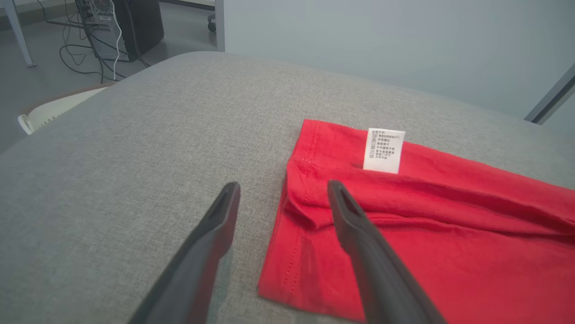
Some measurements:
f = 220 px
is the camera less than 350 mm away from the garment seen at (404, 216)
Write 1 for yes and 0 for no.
1

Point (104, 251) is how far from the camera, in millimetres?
135 mm

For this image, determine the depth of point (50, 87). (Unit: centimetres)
88.0 cm

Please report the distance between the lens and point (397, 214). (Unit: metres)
0.164 m

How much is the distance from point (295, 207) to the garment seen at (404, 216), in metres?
0.082 m

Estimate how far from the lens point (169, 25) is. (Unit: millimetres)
1823 mm

